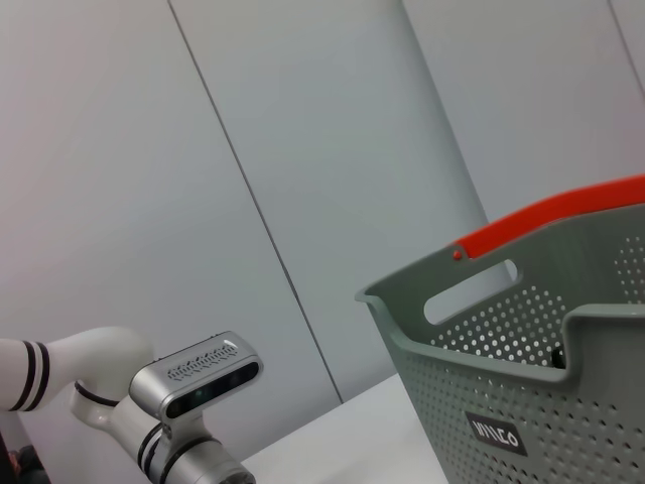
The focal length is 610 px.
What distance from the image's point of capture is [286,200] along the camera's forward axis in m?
0.909

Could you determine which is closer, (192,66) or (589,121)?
(589,121)

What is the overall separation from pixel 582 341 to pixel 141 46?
748 mm

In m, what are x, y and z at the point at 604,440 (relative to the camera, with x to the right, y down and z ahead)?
(0.131, 0.093, 0.292)

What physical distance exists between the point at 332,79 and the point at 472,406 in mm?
646

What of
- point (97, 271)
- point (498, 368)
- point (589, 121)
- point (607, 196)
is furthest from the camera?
point (97, 271)

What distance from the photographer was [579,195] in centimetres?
58.2

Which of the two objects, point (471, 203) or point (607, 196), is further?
point (471, 203)

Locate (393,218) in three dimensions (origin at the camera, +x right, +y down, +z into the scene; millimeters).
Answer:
(102, -43, 961)

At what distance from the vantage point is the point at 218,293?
876mm

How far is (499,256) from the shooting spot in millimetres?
595

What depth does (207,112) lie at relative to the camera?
0.872 metres

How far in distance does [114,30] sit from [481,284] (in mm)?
658

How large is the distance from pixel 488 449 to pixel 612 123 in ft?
1.341

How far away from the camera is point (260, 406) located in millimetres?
894

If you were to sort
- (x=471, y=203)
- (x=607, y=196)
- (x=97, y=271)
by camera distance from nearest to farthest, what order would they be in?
(x=607, y=196) → (x=97, y=271) → (x=471, y=203)

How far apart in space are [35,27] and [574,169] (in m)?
0.709

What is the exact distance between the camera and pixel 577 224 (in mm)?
587

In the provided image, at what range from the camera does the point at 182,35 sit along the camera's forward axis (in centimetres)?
86.0

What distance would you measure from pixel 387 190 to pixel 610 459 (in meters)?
0.692

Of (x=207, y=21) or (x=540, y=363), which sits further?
(x=207, y=21)

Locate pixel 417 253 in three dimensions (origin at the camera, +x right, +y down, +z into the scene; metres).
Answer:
(0.142, 0.013, 0.973)

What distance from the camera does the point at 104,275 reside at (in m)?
0.828
